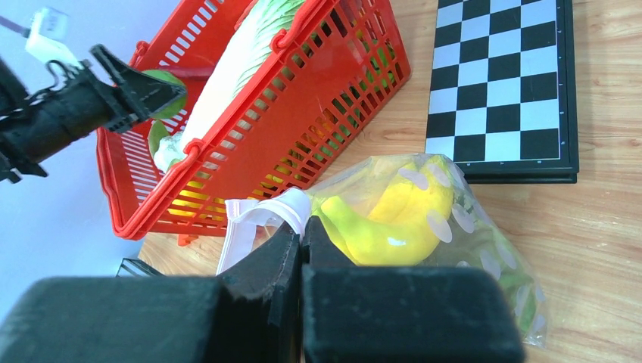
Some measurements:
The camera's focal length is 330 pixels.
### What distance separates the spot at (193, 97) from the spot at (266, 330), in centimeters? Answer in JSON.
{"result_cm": 61.4}

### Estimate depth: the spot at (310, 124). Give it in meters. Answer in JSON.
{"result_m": 0.443}

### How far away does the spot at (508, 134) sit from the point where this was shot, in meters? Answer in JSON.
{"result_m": 0.370}

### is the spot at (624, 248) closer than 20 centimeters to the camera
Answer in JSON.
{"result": false}

